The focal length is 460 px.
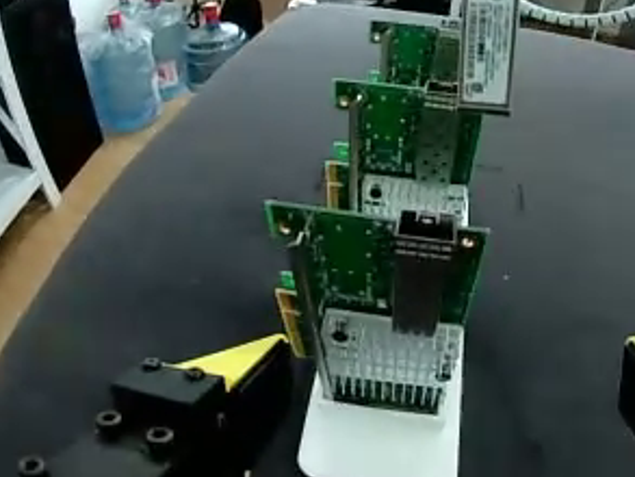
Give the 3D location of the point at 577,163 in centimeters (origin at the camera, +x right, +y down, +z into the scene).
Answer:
(23.7, -6.6, 36.5)

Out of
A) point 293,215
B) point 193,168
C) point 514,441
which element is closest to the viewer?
point 293,215

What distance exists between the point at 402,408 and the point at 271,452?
0.08m

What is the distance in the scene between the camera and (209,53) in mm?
1528

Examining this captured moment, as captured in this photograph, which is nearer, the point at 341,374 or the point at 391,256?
the point at 391,256

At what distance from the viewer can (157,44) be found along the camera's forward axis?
5.805ft

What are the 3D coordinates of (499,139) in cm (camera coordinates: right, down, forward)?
(16.9, -9.2, 39.6)

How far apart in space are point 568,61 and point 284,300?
0.55 m

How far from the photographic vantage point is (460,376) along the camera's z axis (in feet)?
0.80

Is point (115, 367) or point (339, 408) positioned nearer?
point (339, 408)

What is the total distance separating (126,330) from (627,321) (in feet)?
1.09

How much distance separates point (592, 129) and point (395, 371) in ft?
1.25

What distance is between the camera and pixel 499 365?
0.807ft

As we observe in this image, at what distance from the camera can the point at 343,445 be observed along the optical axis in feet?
0.73

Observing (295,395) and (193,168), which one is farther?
(193,168)

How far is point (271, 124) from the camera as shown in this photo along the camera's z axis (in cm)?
43.4

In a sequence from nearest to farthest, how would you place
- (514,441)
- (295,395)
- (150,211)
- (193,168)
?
(514,441), (295,395), (150,211), (193,168)

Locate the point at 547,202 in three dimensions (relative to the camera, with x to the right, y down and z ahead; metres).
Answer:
(0.185, -0.027, 0.335)

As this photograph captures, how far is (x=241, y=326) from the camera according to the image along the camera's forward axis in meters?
0.28

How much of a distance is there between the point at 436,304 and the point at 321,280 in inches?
1.56

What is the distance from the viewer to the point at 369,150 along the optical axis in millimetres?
203

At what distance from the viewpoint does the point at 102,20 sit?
197.4 cm

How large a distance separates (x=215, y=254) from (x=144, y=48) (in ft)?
5.38
